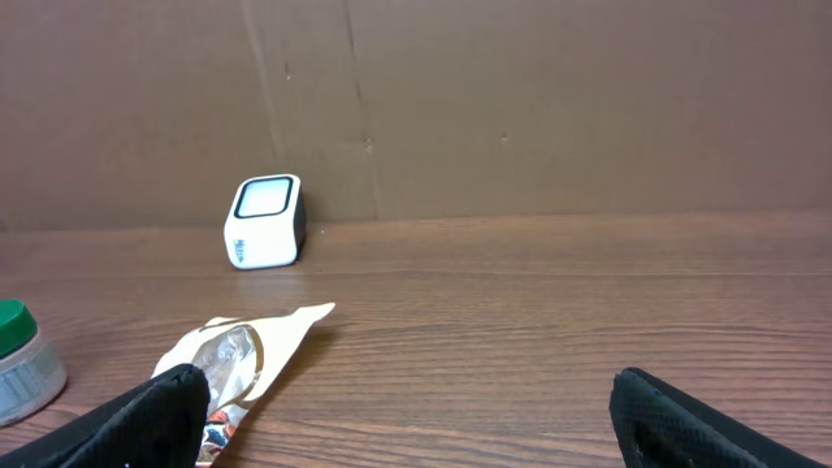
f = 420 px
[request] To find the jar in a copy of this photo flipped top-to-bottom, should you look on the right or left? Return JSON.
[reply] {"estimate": "left"}
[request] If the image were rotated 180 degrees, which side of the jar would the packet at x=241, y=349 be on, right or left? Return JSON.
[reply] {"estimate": "left"}
